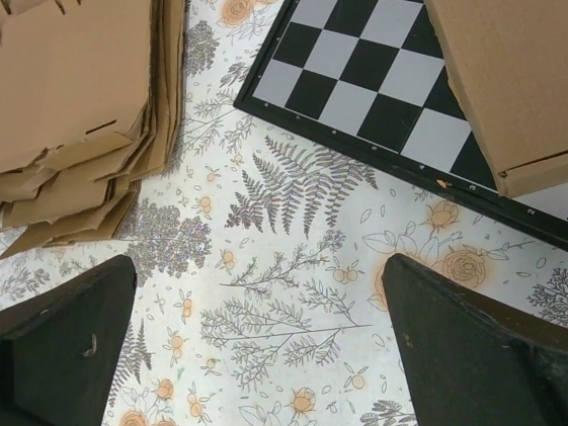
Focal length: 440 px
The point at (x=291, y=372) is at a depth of 0.342 m.
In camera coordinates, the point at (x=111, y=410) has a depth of 0.424 m.
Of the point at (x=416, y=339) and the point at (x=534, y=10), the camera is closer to the point at (x=416, y=339).
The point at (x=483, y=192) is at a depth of 0.280 m.
